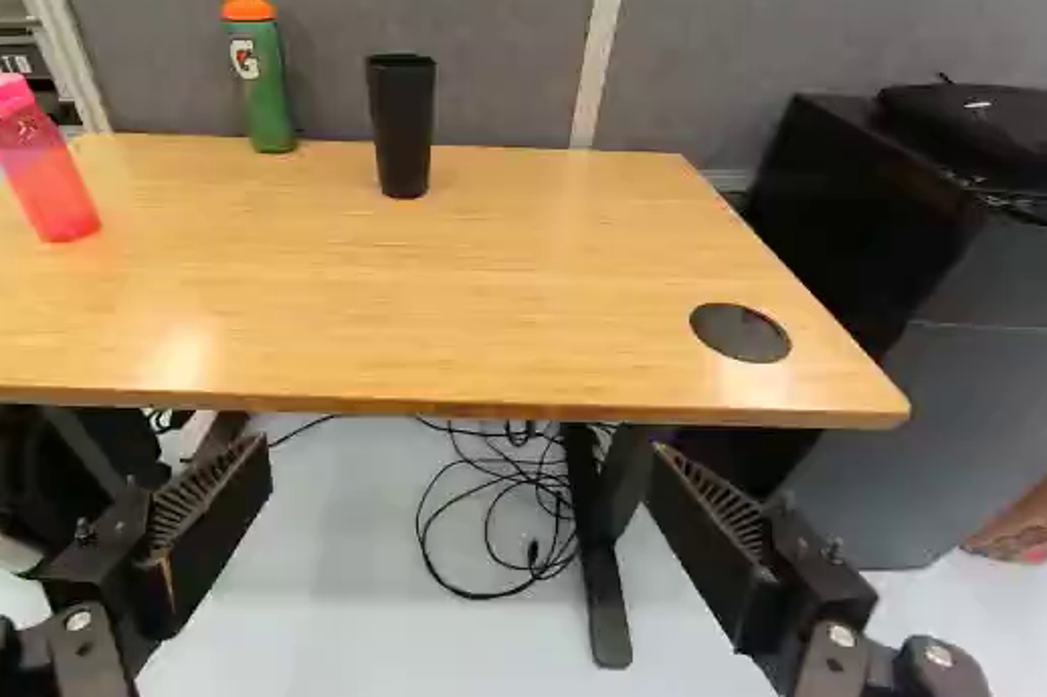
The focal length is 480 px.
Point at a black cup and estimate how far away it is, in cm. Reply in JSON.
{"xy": [401, 122], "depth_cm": 60.7}
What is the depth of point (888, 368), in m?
0.612
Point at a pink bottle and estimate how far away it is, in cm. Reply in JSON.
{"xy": [39, 162], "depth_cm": 50.1}
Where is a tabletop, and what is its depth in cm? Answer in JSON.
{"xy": [480, 293], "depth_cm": 51.0}
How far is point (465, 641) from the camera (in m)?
0.836
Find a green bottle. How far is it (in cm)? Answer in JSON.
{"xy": [261, 77], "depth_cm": 71.8}
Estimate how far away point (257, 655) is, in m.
0.817
